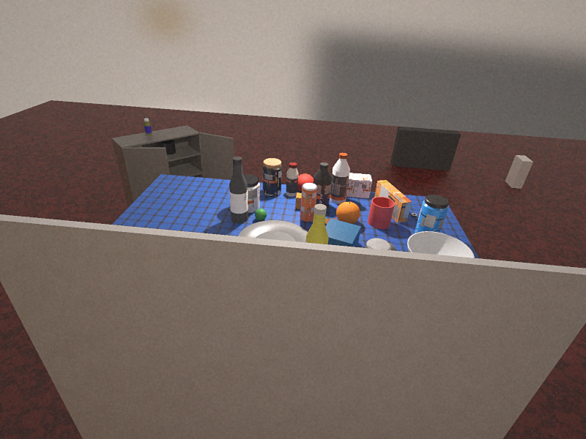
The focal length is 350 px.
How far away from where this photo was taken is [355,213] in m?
1.216

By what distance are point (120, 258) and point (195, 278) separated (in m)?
0.156

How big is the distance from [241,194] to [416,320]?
0.681m

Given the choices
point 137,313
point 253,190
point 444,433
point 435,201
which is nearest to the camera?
point 137,313

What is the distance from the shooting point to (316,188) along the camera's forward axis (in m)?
1.199

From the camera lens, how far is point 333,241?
1075mm

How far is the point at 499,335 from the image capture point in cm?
73.8

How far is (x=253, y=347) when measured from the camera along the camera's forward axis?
0.829m

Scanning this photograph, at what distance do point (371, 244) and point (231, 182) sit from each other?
0.504m

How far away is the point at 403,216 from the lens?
127.9 centimetres

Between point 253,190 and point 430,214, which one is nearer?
point 430,214

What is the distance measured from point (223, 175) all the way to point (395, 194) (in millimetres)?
1618

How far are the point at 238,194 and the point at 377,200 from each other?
1.629ft

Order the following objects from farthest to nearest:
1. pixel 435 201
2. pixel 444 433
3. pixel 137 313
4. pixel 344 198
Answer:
pixel 344 198 > pixel 435 201 > pixel 444 433 > pixel 137 313

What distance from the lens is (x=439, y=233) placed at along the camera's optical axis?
1135 millimetres

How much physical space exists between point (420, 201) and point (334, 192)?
0.366 meters

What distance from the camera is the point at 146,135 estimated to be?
2.398 metres

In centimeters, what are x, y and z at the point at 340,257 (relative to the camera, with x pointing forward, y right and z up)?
(66.7, 8.9, -7.1)

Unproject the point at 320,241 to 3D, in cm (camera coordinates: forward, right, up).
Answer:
(91.9, 7.2, -5.8)

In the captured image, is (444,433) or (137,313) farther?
(444,433)

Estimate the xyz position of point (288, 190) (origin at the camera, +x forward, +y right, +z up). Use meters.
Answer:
(1.406, -0.016, 0.115)

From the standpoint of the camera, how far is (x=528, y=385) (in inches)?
32.05
